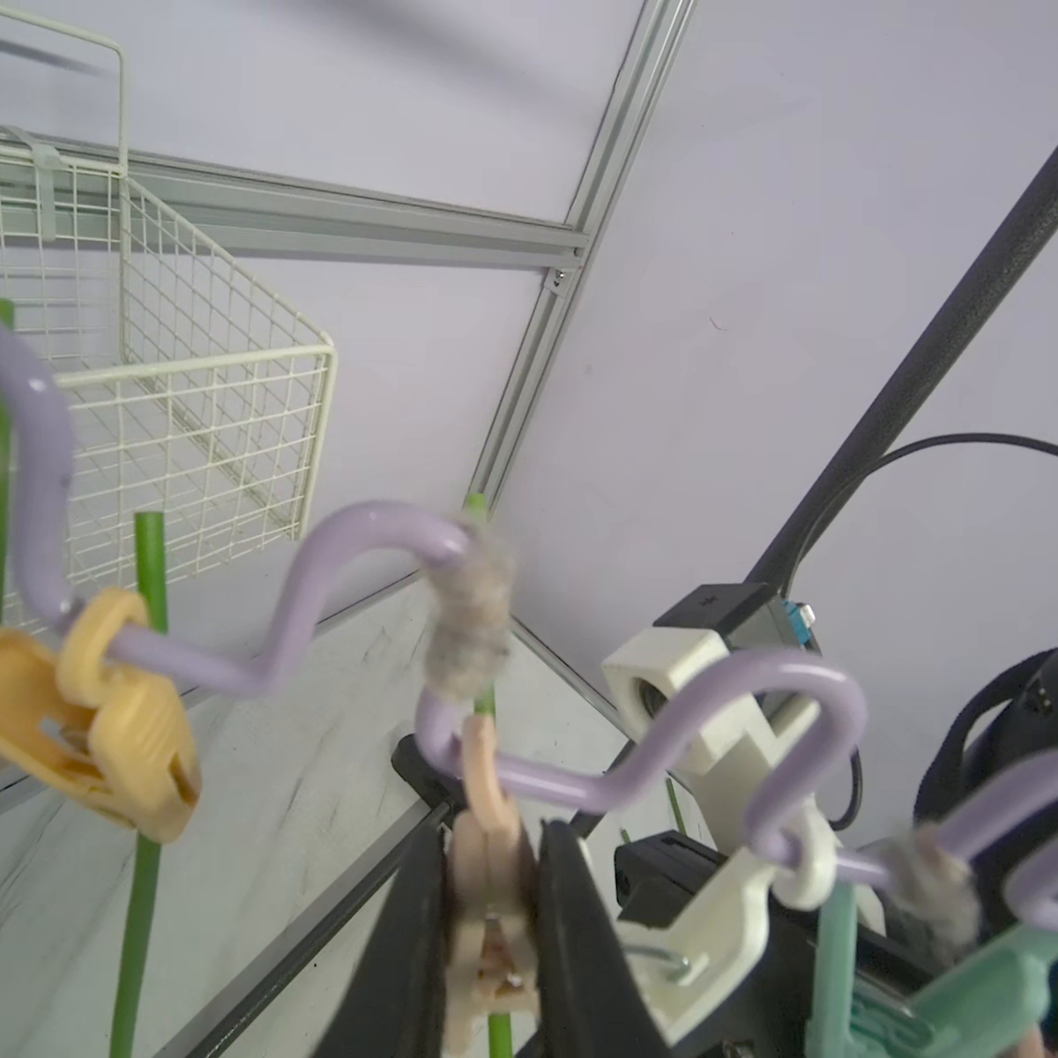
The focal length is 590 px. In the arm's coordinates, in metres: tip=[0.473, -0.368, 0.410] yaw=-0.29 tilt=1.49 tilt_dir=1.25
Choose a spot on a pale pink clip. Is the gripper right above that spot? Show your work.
Pale pink clip: pixel (486, 954)
Going straight down, the gripper lands at: (497, 857)
Offset right in the image ≈ -0.001 m
Offset up in the image ≈ -0.013 m
Image right, in the arm's axes = (cos(yaw), sin(yaw)) = (cos(-0.29), sin(-0.29)) = (0.958, -0.286)
Image up, in the arm's axes = (-sin(yaw), cos(yaw)) = (0.286, 0.958)
Move = offset right * image right + offset up * image up = -0.001 * (0.958, -0.286) + (-0.013) * (0.286, 0.958) = (-0.005, -0.012) m
Goal = tip + move = (0.473, -0.368) + (-0.005, -0.012) = (0.468, -0.380) m
Length of the move = sqrt((-0.005)^2 + (-0.012)^2) = 0.013 m
Lined up (within 0.02 m)? 0.013 < 0.02, so yes
